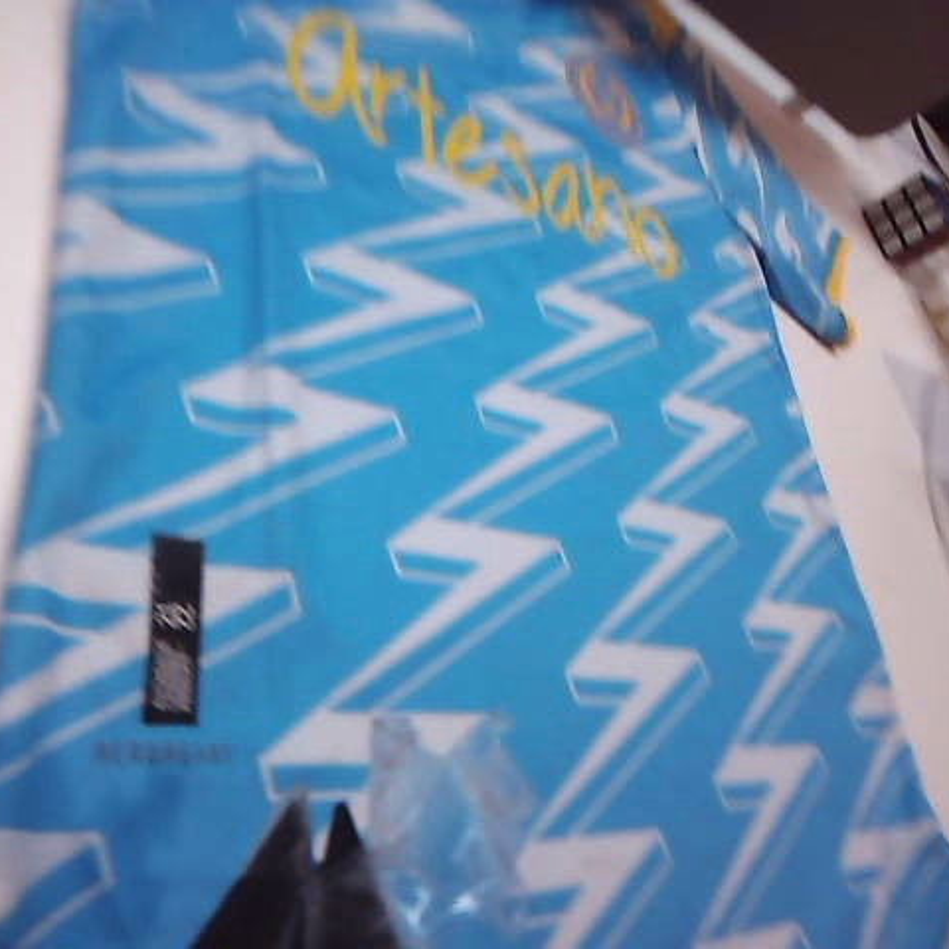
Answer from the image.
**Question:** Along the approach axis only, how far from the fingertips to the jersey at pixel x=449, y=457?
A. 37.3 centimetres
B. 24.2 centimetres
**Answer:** B

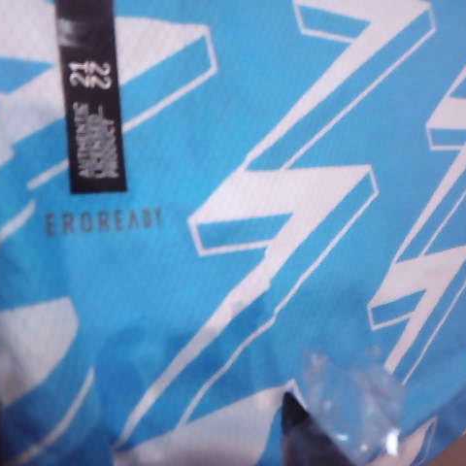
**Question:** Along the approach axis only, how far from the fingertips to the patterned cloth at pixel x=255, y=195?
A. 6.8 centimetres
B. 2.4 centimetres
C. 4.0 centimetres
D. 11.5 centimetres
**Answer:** A

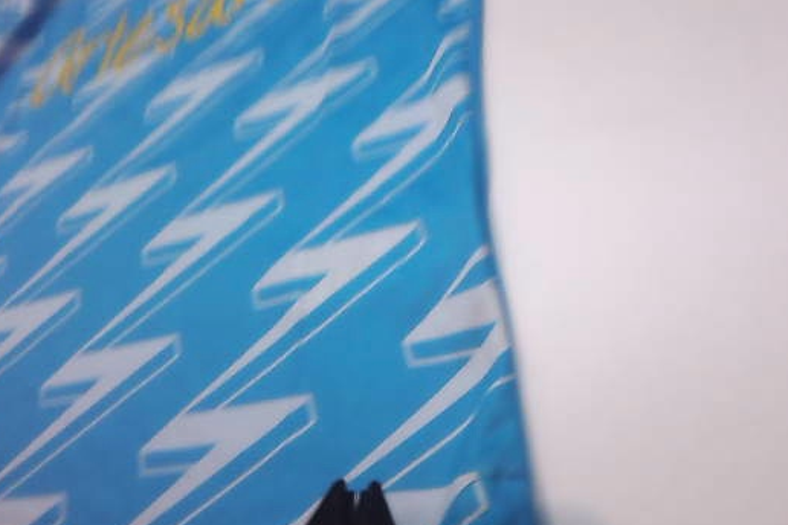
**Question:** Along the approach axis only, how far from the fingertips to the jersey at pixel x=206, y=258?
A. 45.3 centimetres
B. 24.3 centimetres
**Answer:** B

